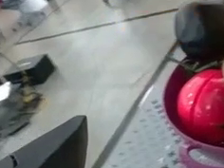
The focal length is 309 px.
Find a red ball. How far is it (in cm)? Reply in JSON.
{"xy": [208, 103], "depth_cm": 21.6}
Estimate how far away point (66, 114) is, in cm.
252.1
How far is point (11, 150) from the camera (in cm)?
246.4
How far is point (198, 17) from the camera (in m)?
0.242
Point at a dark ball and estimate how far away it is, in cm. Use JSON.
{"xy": [208, 30], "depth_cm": 24.0}
